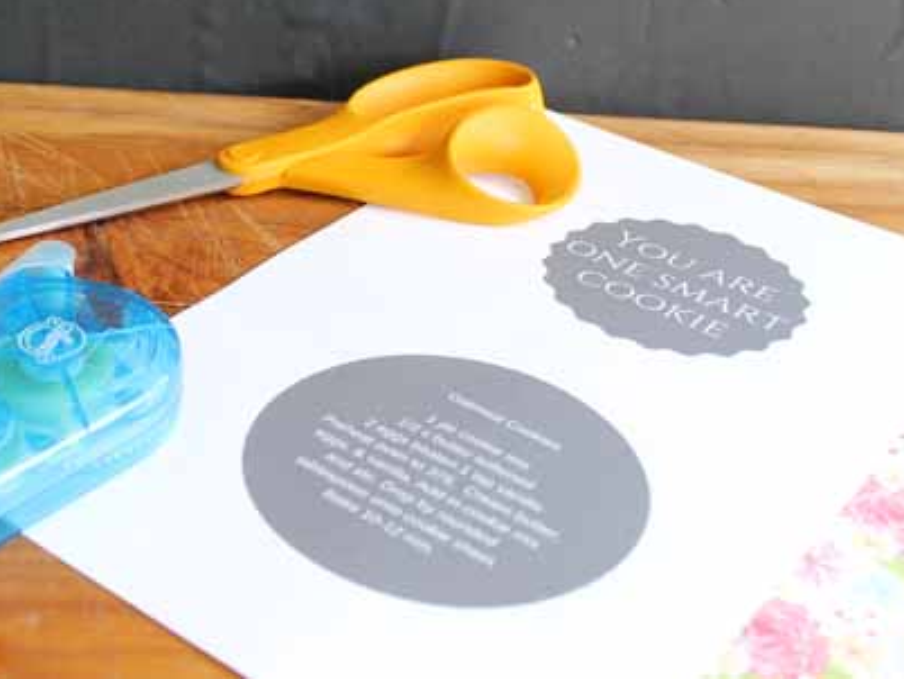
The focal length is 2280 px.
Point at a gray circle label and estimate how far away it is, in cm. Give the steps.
Pixel: (446, 482)
Edge pixels: (243, 450), (644, 509)
Apparent size = √((644 - 243)² + (509 - 450)²) = 405 px
Physical size ≈ 9.0 cm
Depth = focal length · physical size / apparent size = 2280 · 9.0 / 405 = 50.7 cm
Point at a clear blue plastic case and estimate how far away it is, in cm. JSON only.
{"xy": [12, 410], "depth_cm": 50.3}
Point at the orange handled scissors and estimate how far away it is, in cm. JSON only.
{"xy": [374, 154], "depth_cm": 64.7}
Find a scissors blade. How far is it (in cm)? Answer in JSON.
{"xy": [100, 205], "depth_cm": 61.3}
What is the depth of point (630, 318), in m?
0.57
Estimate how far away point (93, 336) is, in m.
0.53
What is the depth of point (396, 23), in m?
0.69
